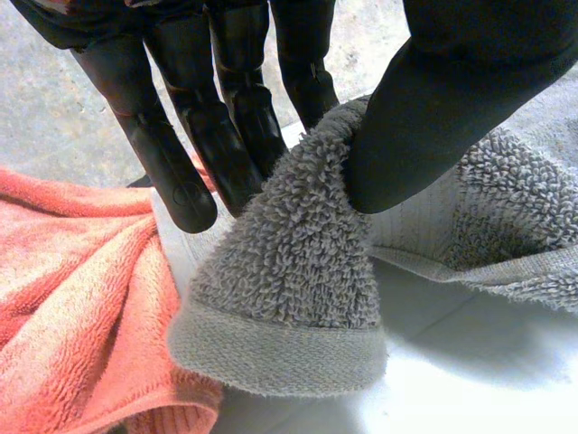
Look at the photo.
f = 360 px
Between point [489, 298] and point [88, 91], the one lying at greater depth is point [88, 91].
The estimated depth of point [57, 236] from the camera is 27.1cm.
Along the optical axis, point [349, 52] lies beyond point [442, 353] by 50.5cm.
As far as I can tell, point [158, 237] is 27.1cm from the camera.
